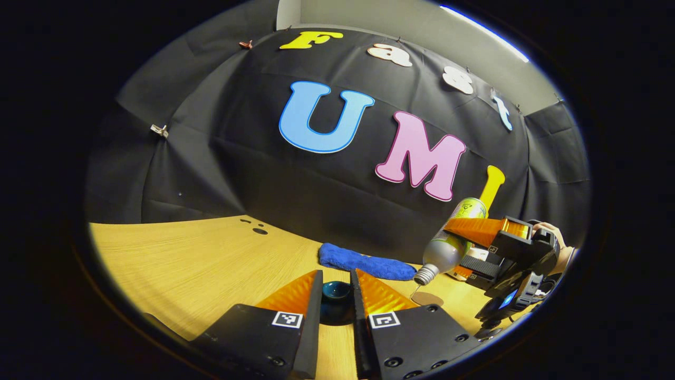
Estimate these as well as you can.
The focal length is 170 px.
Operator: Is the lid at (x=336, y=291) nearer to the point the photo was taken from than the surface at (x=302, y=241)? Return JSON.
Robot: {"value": true}
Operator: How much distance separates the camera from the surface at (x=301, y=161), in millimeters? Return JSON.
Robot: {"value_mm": 573}
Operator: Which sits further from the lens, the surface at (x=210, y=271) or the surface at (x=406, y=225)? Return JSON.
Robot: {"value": "surface at (x=406, y=225)"}
